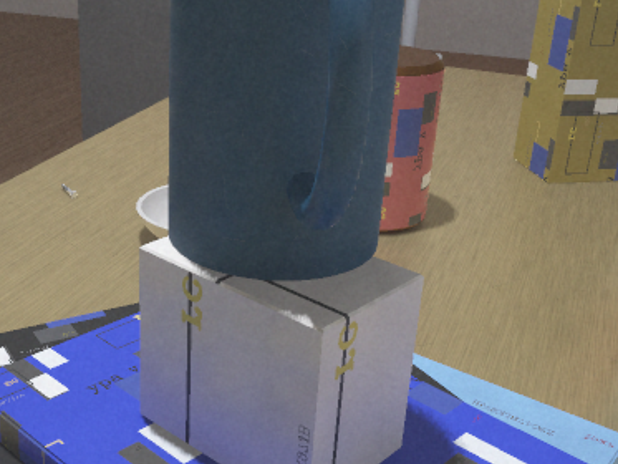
From where the picture was taken, the mug located at (280,50) is about 23.6 cm away.
Given the surface at (608,241) and the box located at (279,370), the farther one from the lens is the surface at (608,241).
Between the surface at (151,65) and the surface at (244,262), the one more in the foreground is the surface at (244,262).
Checking the surface at (410,52) against the surface at (121,105), the one with less depth is the surface at (410,52).
